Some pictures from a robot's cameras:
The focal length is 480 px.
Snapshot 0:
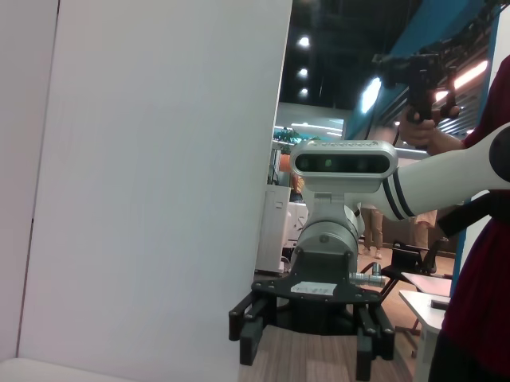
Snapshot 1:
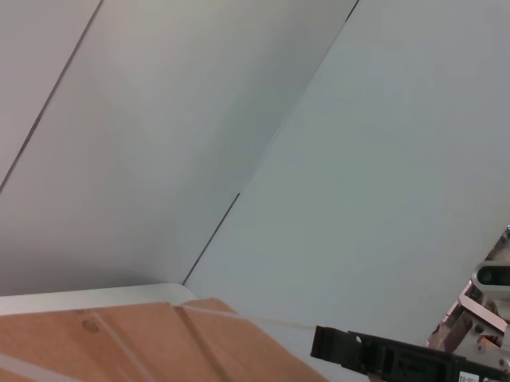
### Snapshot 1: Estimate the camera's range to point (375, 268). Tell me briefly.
Estimated at 76.0 centimeters.

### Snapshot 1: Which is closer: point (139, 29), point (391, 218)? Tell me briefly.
Point (139, 29), I think.

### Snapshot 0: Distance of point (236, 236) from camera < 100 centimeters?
Yes.

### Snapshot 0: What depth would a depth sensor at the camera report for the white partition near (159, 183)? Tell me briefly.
The depth is 80.3 centimeters.

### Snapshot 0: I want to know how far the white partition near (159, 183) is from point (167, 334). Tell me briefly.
About 25.5 centimeters.

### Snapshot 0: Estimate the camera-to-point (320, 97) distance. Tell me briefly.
Approximately 502.5 centimeters.

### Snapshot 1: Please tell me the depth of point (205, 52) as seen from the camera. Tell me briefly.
Estimated at 70.0 centimeters.

